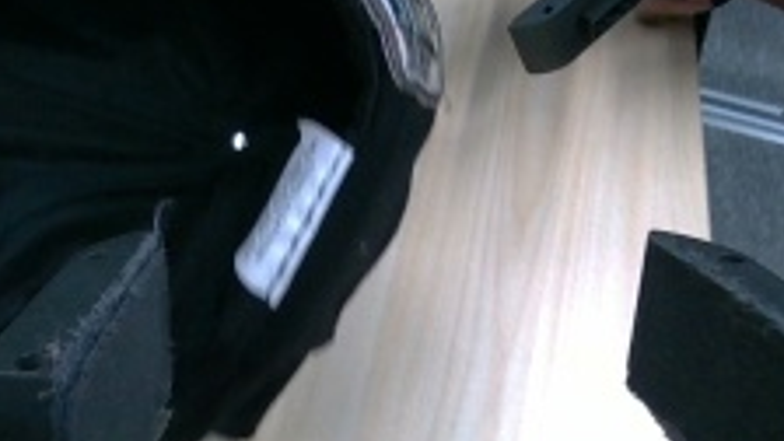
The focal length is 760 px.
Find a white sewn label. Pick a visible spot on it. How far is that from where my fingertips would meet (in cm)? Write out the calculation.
Where the fingertips would meet: pixel (401, 285), depth ≈ 11.4 cm
White sewn label: pixel (292, 211), depth ≈ 12.9 cm
Forward = object depth - fingertip depth = 12.9 - 11.4 = 1.5 cm
Right of the fingertips ≈ -1.7 cm
Down from the fingertips ≈ -1.1 cm
Distance = √(forward² + right² + down²) = √(1.5² + (-1.7)² + (-1.1)²) = 2.5 cm
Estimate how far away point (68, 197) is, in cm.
23.8
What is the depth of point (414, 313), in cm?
23.8
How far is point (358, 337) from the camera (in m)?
0.231
